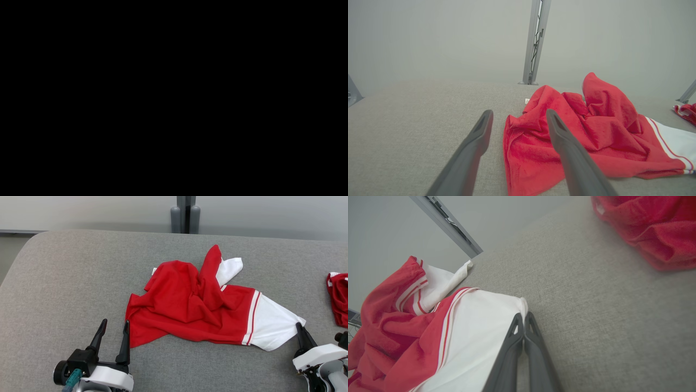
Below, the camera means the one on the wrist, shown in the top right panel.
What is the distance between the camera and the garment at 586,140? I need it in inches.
8.2 in

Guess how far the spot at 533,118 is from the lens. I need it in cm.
21.3 cm

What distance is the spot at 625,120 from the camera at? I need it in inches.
8.8 in

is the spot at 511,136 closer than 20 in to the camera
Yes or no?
yes

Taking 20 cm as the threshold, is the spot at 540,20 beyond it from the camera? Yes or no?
yes

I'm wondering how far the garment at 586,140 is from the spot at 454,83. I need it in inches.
14.1 in

